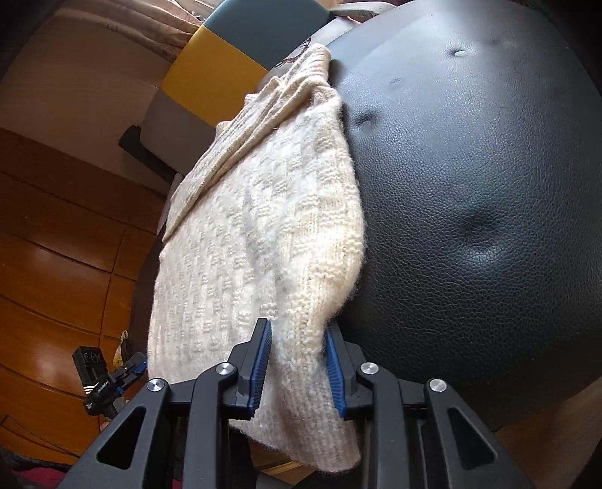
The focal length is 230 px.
> Pick the nearer of the spot at (294,352) and the cream knitted sweater seen at (256,241). Use a full sentence.
Between the cream knitted sweater seen at (256,241) and the spot at (294,352), the nearer to the camera turns out to be the spot at (294,352).
> Along the viewing direction, how far away is the spot at (451,265)? (Unit: inches) Round it. Use a full sentence.
The range from the camera to the spot at (451,265) is 4in.
> How far apart are the spot at (389,320) and the cream knitted sweater seen at (256,241) in real space, point to point? (Unit: inches) Round it. Use a full sentence.
Between the spot at (389,320) and the cream knitted sweater seen at (256,241), the distance is 5in.
> How far away from the viewer does the spot at (315,121) sit? (Unit: inches) Round it. Use a full sentence.
From where the picture was taken, the spot at (315,121) is about 7in away.
